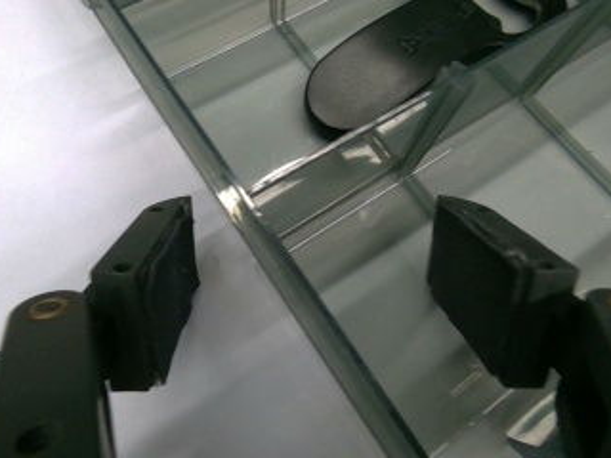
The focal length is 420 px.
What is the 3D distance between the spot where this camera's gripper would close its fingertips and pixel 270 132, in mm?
34

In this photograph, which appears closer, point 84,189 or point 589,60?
point 84,189

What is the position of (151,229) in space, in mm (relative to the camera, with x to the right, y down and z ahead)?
(-28, 0, 76)

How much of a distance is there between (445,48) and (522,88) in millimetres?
28

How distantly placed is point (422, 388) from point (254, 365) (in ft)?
0.132

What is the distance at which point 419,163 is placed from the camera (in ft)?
0.369

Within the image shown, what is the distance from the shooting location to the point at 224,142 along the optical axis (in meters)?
0.117

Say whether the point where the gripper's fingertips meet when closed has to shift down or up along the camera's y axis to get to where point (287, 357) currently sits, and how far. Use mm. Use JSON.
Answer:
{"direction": "down", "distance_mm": 29}

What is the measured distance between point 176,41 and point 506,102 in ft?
0.340

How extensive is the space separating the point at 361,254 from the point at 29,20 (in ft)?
0.418

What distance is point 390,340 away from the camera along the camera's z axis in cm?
10.2

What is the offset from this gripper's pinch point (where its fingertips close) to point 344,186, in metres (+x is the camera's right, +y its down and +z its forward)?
(0.005, -0.014, 0.003)

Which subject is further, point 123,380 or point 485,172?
point 485,172

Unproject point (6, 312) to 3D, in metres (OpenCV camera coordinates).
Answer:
(-0.073, 0.020, 0.098)

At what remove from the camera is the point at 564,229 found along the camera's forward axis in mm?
117

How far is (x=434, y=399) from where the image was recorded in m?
0.099

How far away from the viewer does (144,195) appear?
0.364ft

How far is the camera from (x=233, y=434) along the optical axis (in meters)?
0.094

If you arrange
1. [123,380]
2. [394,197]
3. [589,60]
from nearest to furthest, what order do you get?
[123,380] < [394,197] < [589,60]

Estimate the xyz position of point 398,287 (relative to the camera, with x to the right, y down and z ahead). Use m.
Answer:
(0.024, 0.015, 0.107)

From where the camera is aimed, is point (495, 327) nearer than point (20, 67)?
Yes

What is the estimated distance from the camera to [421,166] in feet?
0.389

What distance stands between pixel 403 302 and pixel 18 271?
0.098 meters

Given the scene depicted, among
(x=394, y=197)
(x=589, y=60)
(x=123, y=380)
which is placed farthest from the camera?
(x=589, y=60)

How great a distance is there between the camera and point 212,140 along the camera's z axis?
0.117 metres

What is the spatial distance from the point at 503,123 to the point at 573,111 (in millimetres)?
24

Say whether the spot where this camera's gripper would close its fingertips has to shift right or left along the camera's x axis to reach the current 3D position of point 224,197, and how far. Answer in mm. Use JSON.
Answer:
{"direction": "left", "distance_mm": 27}
